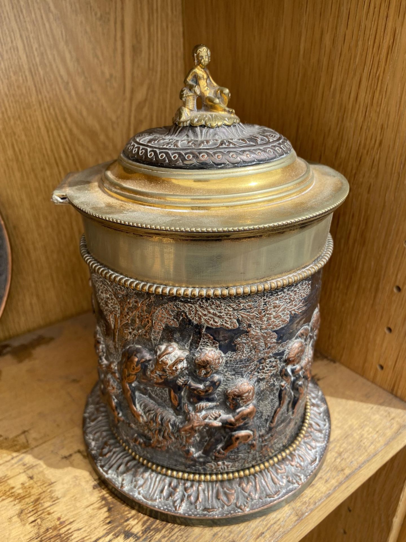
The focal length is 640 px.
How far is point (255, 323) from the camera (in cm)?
31.3
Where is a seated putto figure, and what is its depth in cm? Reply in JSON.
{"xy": [205, 94], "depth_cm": 33.3}
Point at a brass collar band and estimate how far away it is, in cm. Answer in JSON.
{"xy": [211, 290], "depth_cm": 30.1}
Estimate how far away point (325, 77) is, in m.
0.39
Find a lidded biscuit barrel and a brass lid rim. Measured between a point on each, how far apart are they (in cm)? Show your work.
Lidded biscuit barrel: at (205, 312), depth ≈ 30.6 cm
Brass lid rim: at (215, 231), depth ≈ 28.3 cm
Offset in the image plane ≈ 3.8 cm
Depth offset = 30.6 - 28.3 = 2.3 cm
Total distance = sqrt(offset in the image plane^2 + depth offset^2) = sqrt(3.8^2 + 2.3^2) = 4.4 cm
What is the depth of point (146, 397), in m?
0.34
